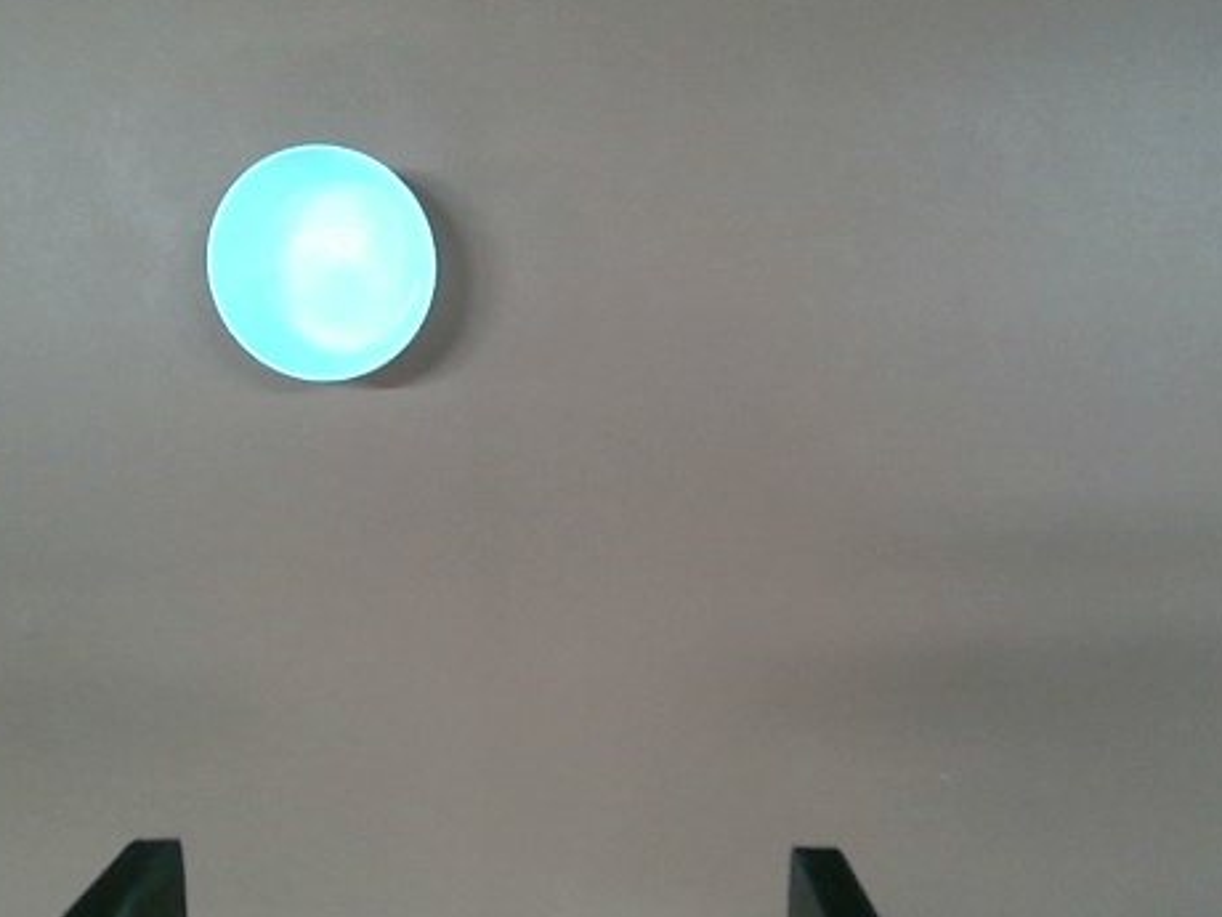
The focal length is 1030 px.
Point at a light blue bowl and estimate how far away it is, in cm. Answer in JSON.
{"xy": [320, 264], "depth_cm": 56.4}
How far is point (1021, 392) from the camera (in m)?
0.568
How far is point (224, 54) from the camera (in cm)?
55.7
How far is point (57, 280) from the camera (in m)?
0.582
